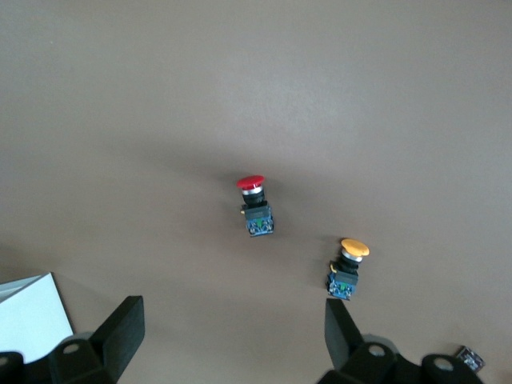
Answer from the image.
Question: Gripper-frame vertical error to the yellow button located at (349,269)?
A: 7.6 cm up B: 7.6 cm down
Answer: B: 7.6 cm down

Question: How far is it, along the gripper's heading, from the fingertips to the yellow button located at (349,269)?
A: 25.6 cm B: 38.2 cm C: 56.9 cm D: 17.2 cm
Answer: A: 25.6 cm

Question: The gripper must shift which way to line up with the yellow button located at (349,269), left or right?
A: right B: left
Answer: A: right

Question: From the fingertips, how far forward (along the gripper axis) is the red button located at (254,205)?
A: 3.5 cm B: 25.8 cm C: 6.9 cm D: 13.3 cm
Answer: B: 25.8 cm

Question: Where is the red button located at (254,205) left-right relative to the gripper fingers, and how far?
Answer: 0.8 cm to the right

